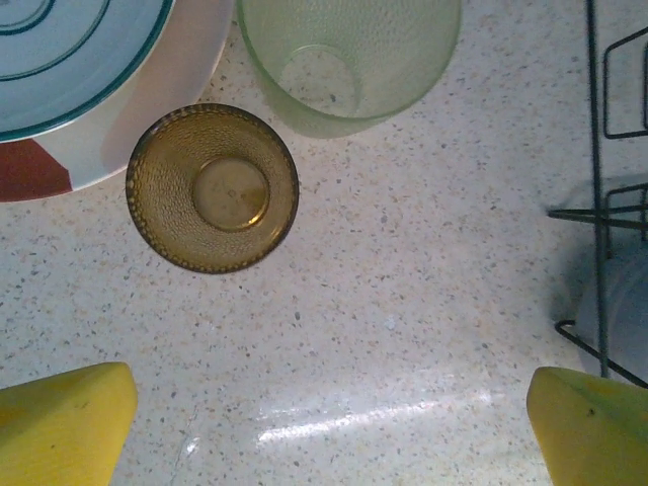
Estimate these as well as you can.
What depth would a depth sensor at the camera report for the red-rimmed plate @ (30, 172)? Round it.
approx. 21 cm
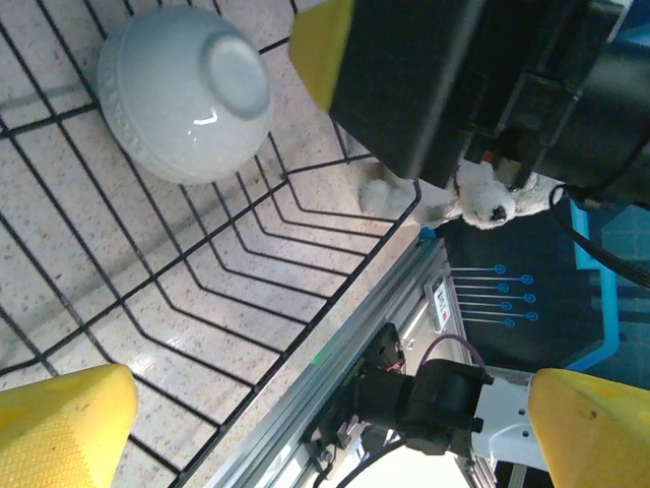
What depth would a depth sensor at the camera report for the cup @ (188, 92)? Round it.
approx. 22 cm
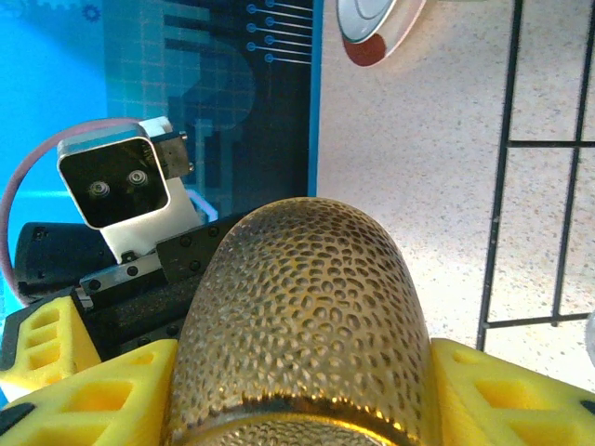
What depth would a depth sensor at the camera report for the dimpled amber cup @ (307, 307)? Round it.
approx. 7 cm
